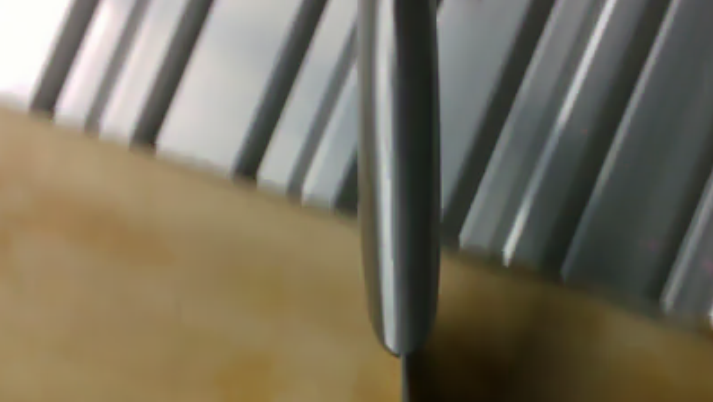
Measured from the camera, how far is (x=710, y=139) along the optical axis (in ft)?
0.952

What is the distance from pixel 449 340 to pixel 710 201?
109mm

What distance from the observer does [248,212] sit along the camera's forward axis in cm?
28.7

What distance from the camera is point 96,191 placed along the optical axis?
0.959 feet

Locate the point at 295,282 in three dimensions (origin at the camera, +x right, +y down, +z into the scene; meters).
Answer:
(-0.021, 0.029, 0.284)

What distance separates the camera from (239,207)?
288 millimetres

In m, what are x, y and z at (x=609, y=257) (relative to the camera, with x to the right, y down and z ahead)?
(0.093, 0.021, 0.291)

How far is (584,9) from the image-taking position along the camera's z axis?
29.8cm

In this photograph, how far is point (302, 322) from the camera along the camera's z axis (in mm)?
282

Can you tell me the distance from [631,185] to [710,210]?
3.0 cm

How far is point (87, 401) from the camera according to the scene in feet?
0.942

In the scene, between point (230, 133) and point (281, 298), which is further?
point (230, 133)

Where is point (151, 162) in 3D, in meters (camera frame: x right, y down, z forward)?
(-0.071, -0.013, 0.291)

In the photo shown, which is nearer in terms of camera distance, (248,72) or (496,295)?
(496,295)

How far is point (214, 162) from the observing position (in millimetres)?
307

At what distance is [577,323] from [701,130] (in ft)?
0.285

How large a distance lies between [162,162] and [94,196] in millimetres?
26

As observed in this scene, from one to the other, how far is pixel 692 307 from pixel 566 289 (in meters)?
0.051

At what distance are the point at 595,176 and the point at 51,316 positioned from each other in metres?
0.200

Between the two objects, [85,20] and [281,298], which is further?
[85,20]

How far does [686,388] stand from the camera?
268 mm
